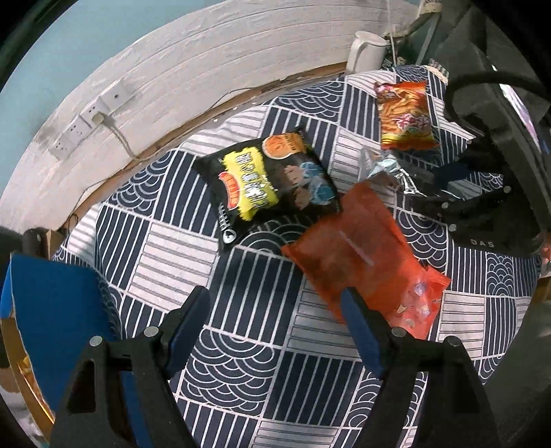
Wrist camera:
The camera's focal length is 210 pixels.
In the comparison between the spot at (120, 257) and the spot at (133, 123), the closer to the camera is the spot at (120, 257).
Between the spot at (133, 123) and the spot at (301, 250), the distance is 70.0 centimeters.
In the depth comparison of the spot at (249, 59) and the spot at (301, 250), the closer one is the spot at (301, 250).
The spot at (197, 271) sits 16.9 centimeters from the camera.
